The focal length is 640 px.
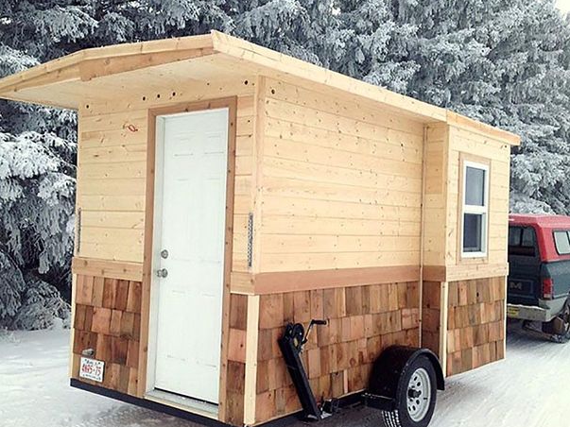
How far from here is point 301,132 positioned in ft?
14.8

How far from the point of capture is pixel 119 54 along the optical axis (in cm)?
401

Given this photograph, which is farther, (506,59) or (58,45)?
(506,59)

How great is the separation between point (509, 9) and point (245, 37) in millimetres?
8227

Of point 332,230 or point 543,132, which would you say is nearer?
point 332,230

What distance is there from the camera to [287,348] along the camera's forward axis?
4289 mm

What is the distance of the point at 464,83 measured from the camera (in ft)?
51.6

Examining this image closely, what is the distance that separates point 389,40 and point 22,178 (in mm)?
9582

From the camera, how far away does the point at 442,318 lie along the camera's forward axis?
579 cm

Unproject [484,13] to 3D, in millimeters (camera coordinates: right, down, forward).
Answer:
(4936, -4946, 15842)

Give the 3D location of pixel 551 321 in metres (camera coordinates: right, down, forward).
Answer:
(3.84, 1.56, 9.15)

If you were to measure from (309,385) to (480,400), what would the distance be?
2652mm

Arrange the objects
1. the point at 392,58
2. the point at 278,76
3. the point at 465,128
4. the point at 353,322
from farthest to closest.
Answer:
the point at 392,58 → the point at 465,128 → the point at 353,322 → the point at 278,76

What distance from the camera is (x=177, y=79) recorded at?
4.49 meters

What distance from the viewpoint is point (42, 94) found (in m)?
5.21

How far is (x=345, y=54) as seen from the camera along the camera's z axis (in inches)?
543

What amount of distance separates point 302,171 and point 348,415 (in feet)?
7.99

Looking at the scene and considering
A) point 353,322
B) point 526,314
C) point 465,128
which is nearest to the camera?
point 353,322

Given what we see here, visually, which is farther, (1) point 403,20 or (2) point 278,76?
(1) point 403,20

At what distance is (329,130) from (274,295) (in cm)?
133

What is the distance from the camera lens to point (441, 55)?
48.7ft

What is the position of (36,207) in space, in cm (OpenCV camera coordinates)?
(-329, -8, 844)

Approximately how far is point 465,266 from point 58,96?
4005mm
